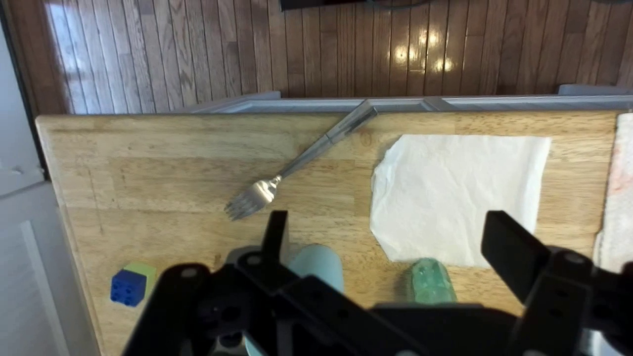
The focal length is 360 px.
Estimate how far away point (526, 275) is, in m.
0.13
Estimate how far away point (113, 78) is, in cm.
138.8
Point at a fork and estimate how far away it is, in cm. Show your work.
Pixel: (255, 198)
Opposite edges: (229, 217), (374, 108)
Size in pixels = sqrt((374 - 229)**2 + (217 - 108)**2) = 181 px
True size ~ 20.7 cm
Distance from the camera = focal length * true size / size in pixels = 360 * 20.7 / 181 = 41.2 cm
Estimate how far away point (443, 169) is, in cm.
36.8
